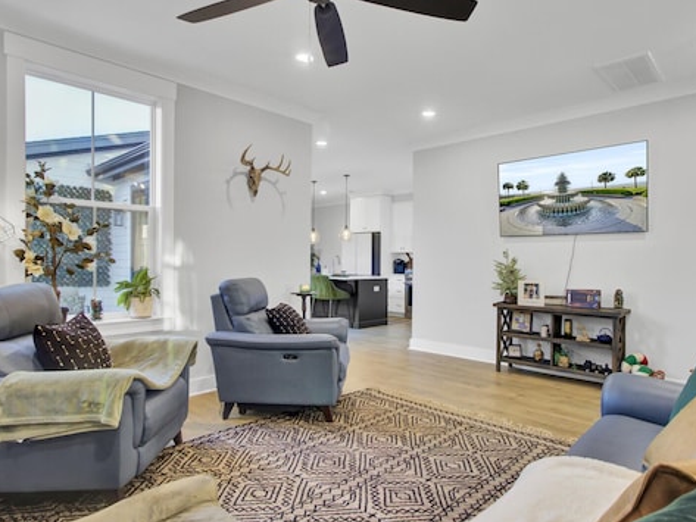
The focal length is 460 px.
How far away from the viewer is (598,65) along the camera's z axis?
11.2 feet

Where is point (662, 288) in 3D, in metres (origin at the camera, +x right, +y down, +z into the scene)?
(2.73, 0.24, 3.82)

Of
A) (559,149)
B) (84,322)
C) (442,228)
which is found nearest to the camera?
(84,322)

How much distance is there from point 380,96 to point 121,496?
3544 millimetres

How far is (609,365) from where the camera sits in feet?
13.3

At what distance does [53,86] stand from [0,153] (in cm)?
66

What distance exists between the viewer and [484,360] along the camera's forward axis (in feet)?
16.2

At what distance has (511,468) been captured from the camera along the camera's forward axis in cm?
237

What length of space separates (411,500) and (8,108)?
332cm

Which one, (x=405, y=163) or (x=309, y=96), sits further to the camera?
(x=405, y=163)

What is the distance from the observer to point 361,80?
3.82 metres

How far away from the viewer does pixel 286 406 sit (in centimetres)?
322

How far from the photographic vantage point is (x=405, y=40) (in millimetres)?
3136

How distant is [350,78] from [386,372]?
2708mm

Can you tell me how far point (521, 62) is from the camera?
11.2 feet

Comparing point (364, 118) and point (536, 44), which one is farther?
point (364, 118)

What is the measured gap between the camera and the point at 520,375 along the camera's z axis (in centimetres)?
436

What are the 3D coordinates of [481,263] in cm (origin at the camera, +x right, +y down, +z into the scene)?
(150, 4, 505)

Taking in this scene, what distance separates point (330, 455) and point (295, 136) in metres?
3.16

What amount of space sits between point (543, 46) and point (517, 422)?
2616 mm

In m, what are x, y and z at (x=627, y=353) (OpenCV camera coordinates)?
(2.54, 0.84, 4.01)

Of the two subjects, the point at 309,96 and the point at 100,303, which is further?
the point at 309,96

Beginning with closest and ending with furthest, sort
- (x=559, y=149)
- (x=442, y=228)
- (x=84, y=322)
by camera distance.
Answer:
(x=84, y=322), (x=559, y=149), (x=442, y=228)
